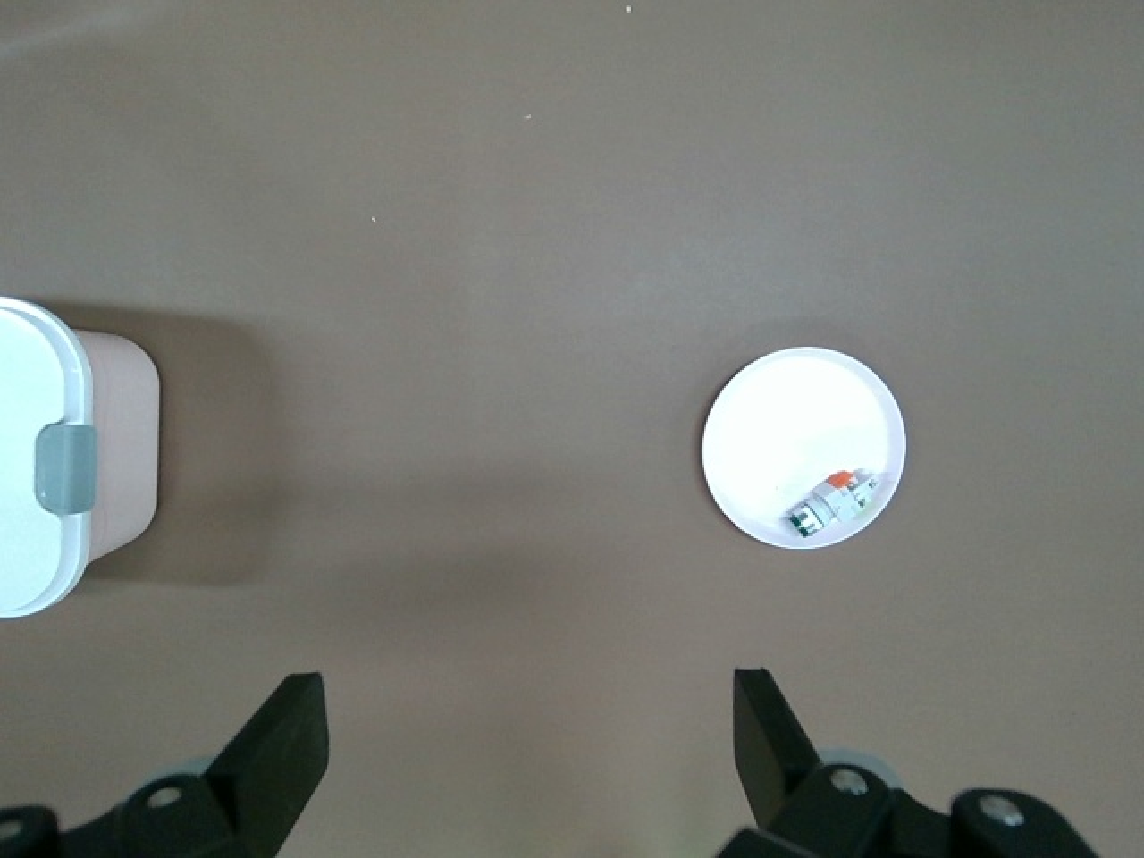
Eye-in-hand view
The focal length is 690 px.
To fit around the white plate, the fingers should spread 18.6 cm.
